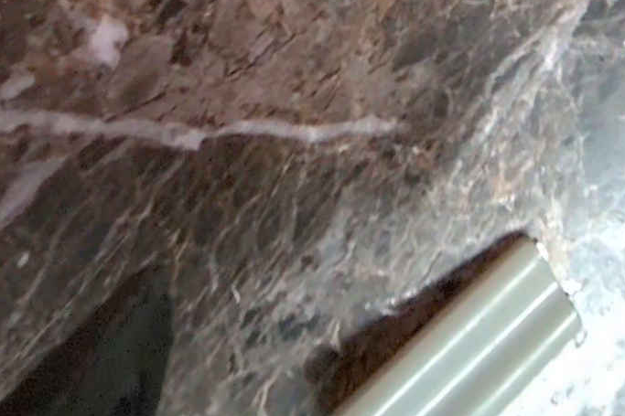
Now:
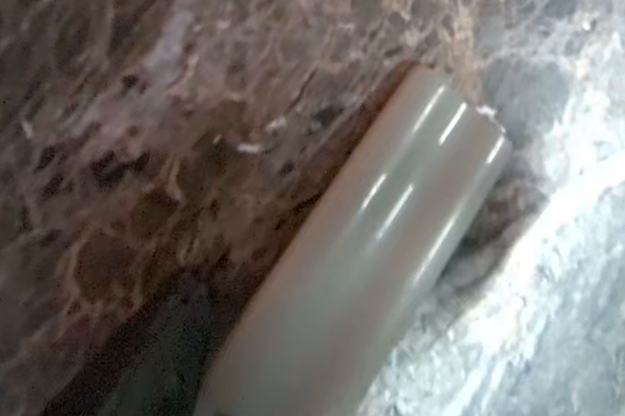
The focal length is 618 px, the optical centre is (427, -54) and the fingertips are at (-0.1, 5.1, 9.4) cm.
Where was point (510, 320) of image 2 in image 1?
out of view
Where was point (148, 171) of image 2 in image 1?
[318, 329]
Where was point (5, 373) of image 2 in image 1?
out of view
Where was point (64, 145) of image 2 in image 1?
[261, 308]
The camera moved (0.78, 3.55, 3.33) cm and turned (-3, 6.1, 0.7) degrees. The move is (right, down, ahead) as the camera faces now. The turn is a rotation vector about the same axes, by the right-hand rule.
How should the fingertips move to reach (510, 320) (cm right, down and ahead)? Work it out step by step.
Same point in image 1: out of view, so can't triangulate
Estimated depth: about 11.3 cm
Right of the camera: about 1.5 cm
Down from the camera: about 6.4 cm
From the fingertips = (right, down, depth) - fingertips = (1.5, 6.4, 11.3) - (-0.1, 5.1, 9.4) = (1.6, 1.3, 1.9) cm
Would closing now pinch that exact spot? no
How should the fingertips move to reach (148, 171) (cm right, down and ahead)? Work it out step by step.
Same point in image 1: (318, 329)
Lens distortion: small, but non-square pixels can throw off triangulation
Estimated depth: about 9.6 cm
Right of the camera: about -4.3 cm
Down from the camera: about 3.3 cm
From the fingertips = (right, down, depth) - fingertips = (-4.3, 3.3, 9.6) - (-0.1, 5.1, 9.4) = (-4.2, -1.8, 0.2) cm
Would closing now pinch that exact spot? maybe
